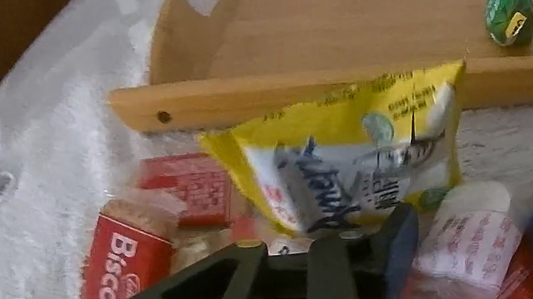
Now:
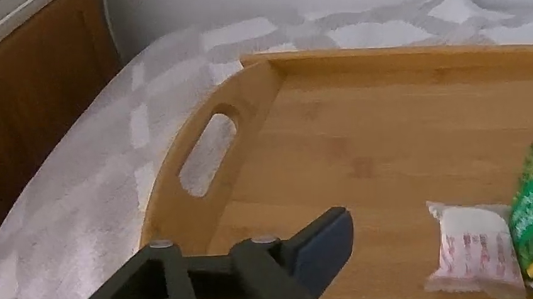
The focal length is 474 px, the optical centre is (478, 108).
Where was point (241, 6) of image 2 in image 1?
out of view
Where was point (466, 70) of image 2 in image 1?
out of view
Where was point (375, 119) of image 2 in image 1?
out of view
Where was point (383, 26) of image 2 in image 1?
out of view
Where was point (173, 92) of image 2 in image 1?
out of view
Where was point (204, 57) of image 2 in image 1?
out of view
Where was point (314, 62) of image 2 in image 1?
out of view
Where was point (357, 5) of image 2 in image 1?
out of view
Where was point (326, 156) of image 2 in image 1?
out of view
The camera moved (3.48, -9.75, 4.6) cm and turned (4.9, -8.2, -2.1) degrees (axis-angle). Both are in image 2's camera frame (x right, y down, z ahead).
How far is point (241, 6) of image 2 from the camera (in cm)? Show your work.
Same point in image 1: out of view, so can't triangulate
Depth ≈ 58.5 cm
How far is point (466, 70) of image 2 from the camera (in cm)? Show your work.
Same point in image 1: out of view, so can't triangulate
Depth ≈ 39.5 cm
